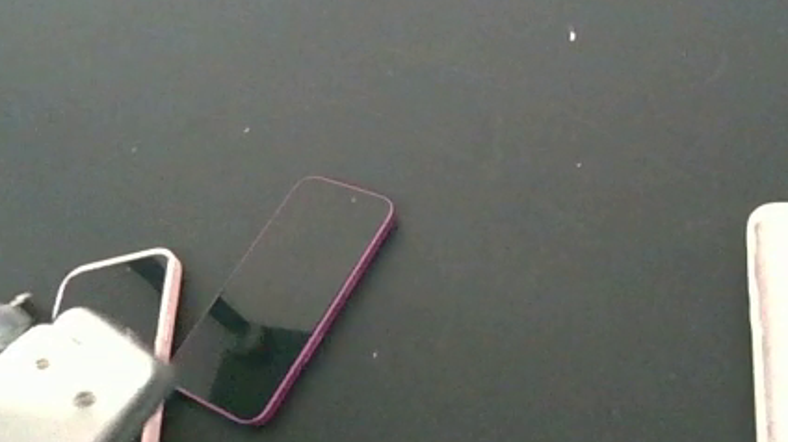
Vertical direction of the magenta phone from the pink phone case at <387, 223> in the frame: down
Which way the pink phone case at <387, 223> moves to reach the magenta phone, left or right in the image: left.
